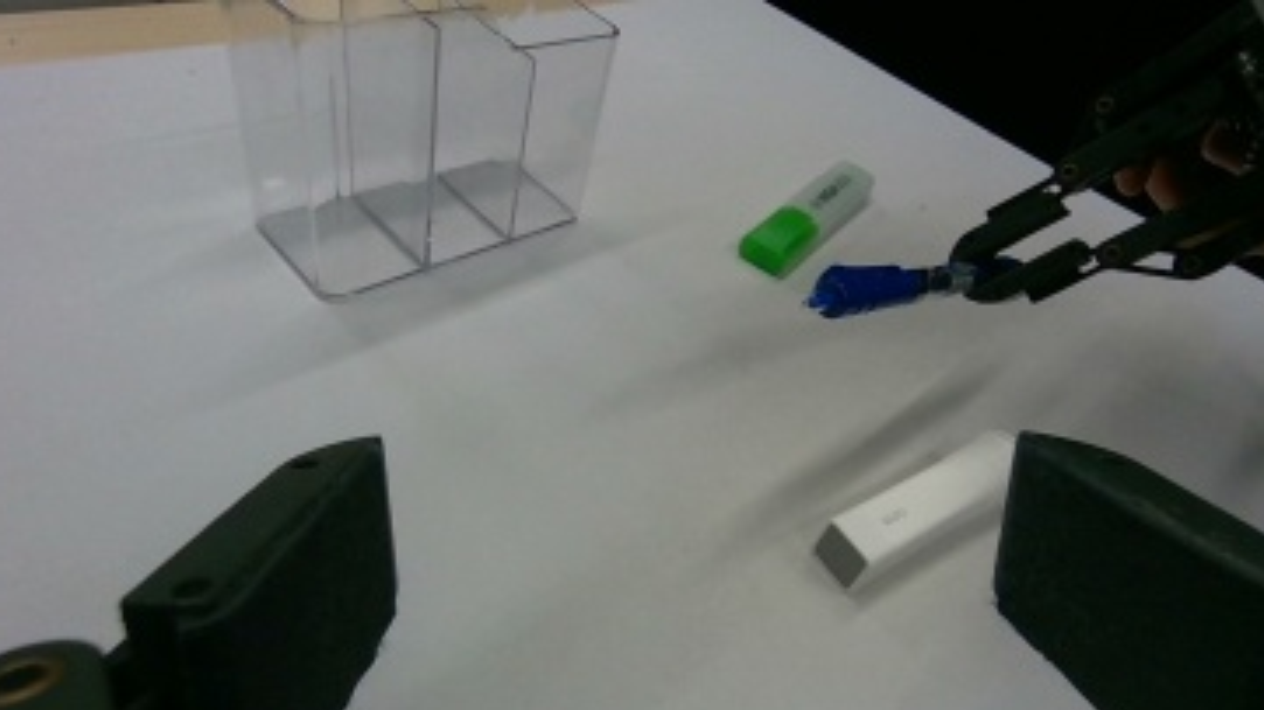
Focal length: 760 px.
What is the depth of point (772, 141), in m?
0.453
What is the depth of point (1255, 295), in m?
0.465
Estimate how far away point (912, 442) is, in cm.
30.2
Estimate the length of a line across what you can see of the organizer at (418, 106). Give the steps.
Actual span ~ 13.0 cm
Edges: (246, 150), (589, 150)
Span in the image = 589 - 246 = 343 px
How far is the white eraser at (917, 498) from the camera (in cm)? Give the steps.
Actual span ~ 1.9 cm
Edges: (907, 480), (936, 532)
Span in the image = sqrt((936 - 907)**2 + (532 - 480)**2) = 60 px
Distance from the camera = focal length * actual span / span in the image = 760 * 1.9 / 60 = 24.1 cm
